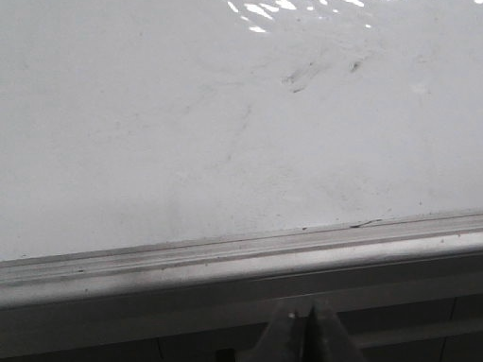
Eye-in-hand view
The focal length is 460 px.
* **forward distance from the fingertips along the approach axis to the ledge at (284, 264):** 7.8 cm
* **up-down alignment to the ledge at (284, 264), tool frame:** down: 2.2 cm
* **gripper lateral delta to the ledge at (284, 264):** left: 0.6 cm
